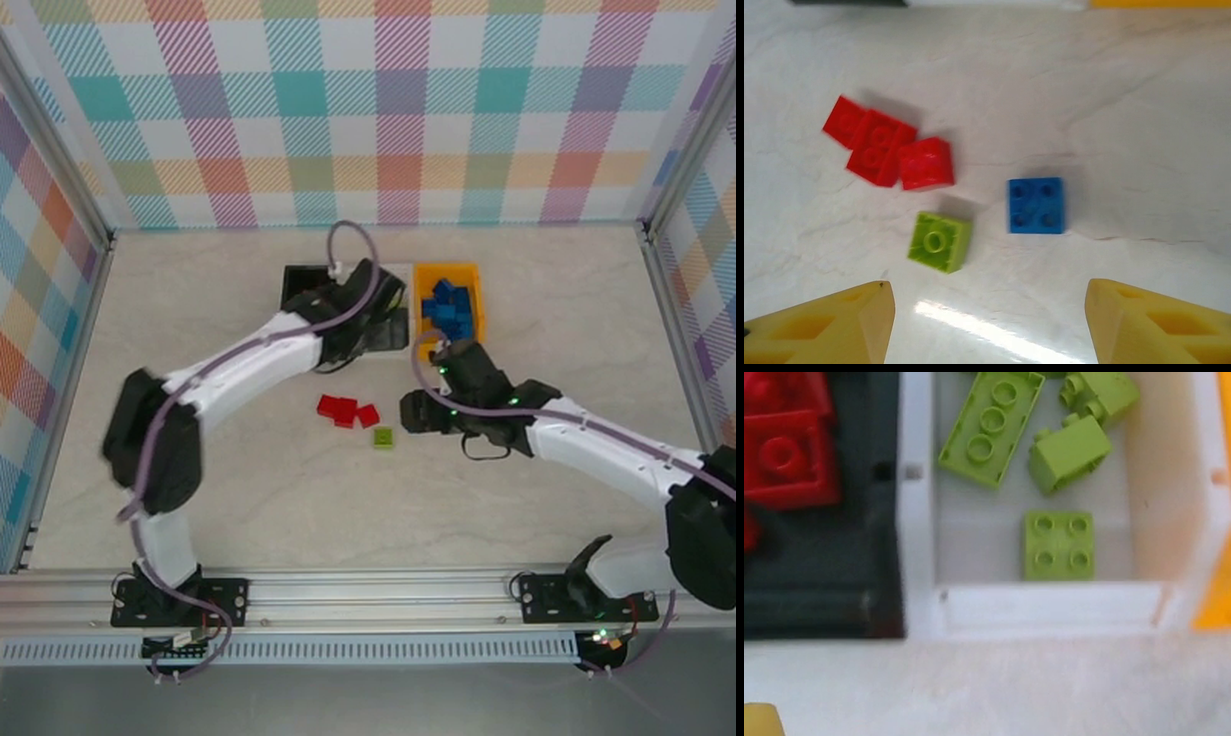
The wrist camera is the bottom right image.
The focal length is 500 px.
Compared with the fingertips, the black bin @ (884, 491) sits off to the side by 4.6 centimetres left.
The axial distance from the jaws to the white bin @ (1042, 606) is 10.2 centimetres.
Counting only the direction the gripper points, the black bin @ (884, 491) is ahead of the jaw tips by 8.7 centimetres.
